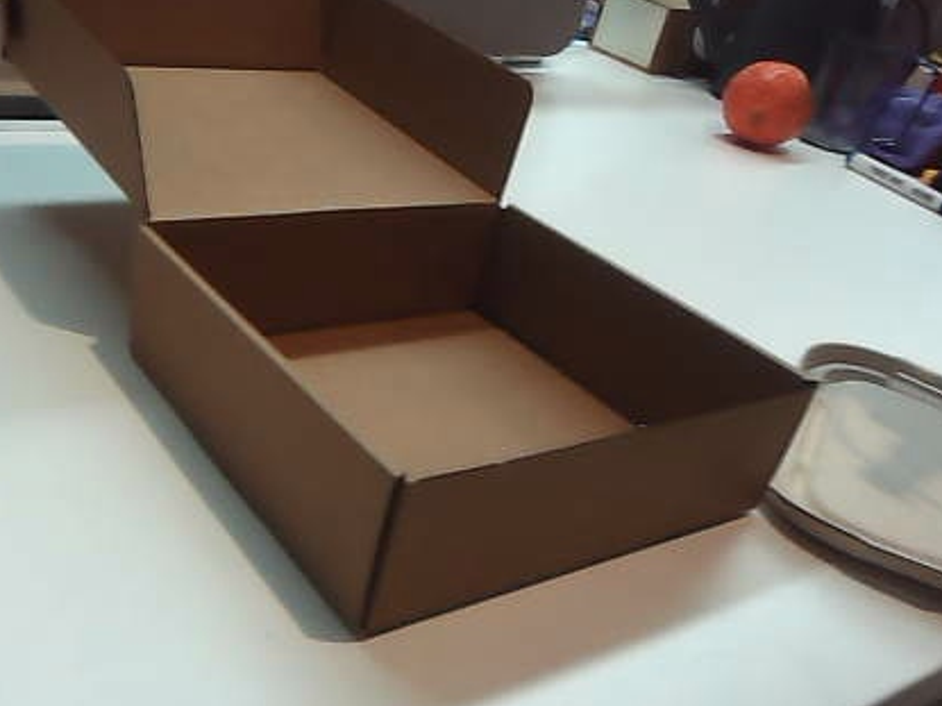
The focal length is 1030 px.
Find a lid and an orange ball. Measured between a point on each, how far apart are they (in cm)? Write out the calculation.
Lid: at (915, 471), depth ≈ 48.1 cm
Orange ball: at (768, 101), depth ≈ 94.2 cm
Gap in the image plane ≈ 32.9 cm
Depth gap = 94.2 − 48.1 = 46.1 cm
Total distance = √(gap in the image plane² + depth gap²) = √(32.9² + 46.1²) = 56.6 cm
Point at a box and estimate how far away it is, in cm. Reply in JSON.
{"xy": [461, 393], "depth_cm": 46.9}
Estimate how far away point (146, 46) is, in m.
0.572
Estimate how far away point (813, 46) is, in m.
1.070
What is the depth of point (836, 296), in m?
0.671
